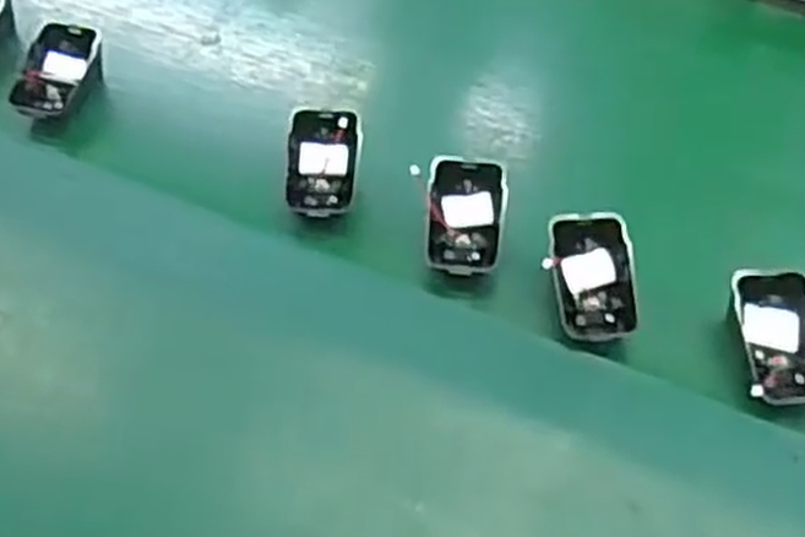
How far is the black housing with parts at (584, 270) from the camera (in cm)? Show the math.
Endpoints: (591, 213), (591, 343)
Actual size ≈ 7.2 cm
Apparent size = 343 - 213 = 130 px
Focal length ≈ 960 px
Depth = focal length · actual size / apparent size = 960 · 7.2 / 130 = 53.2 cm
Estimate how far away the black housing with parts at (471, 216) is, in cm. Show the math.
Endpoints: (466, 159), (466, 276)
Actual size ≈ 6.9 cm
Apparent size = 276 - 159 = 117 px
Depth = focal length · actual size / apparent size = 960 · 6.9 / 117 = 56.6 cm
